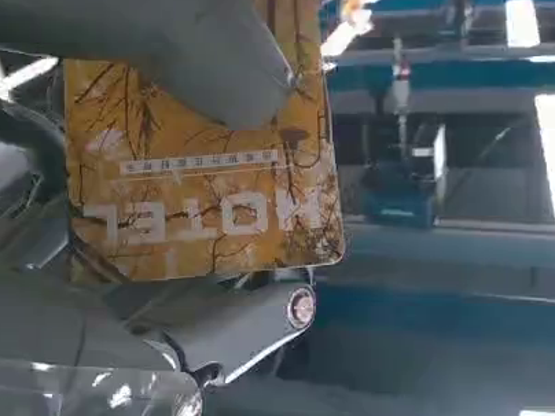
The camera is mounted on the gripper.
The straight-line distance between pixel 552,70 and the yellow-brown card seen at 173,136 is 108.4 inches.
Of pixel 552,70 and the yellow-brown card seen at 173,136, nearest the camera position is the yellow-brown card seen at 173,136.
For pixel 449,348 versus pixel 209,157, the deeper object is pixel 449,348.
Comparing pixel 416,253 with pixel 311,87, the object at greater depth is pixel 416,253.
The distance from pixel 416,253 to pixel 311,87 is 72.2 inches.
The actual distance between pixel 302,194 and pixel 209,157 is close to 0.8 inches.
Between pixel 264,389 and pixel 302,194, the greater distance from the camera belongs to pixel 264,389.
